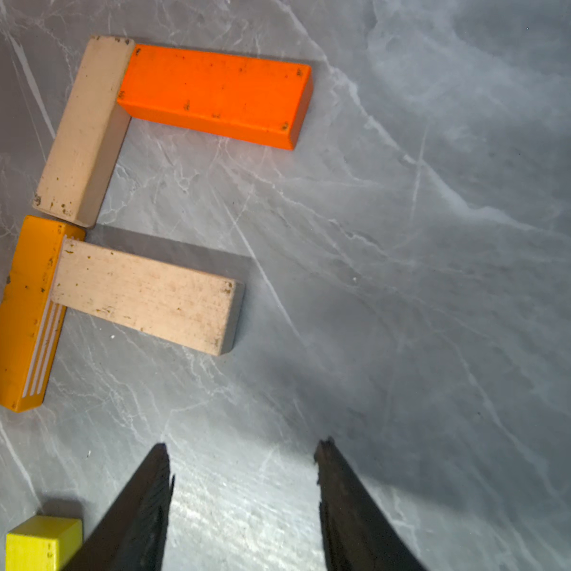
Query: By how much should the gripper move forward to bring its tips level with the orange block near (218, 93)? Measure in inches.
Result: 3.8 inches
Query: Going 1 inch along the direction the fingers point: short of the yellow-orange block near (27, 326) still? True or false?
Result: True
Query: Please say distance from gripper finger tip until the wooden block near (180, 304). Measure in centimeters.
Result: 6.2 centimeters
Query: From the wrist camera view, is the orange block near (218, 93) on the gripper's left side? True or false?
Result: True
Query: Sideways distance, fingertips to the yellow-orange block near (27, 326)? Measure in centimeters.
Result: Left by 10.5 centimeters
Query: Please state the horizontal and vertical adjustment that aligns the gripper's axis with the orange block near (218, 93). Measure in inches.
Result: Left by 0.5 inches, up by 3.7 inches
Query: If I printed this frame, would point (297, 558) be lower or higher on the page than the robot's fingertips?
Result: Lower
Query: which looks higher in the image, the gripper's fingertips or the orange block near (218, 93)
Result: The orange block near (218, 93)
